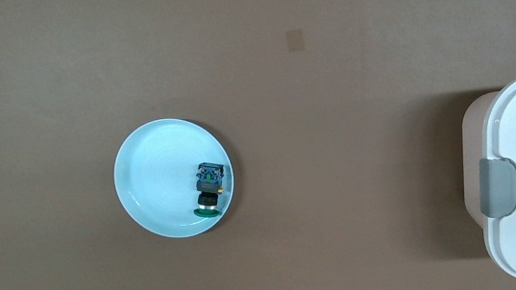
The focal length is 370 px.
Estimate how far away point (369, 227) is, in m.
0.57
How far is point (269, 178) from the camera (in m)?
0.57
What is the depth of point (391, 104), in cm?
54.0
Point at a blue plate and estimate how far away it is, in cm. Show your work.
Position in the image: (159, 158)
Endpoints: (114, 178), (233, 178)
Span in pixels = 233 - 114 = 119 px
Physical span ≈ 18.4 cm
Distance = focal length · physical span / span in pixels = 370 · 18.4 / 119 = 57.2 cm
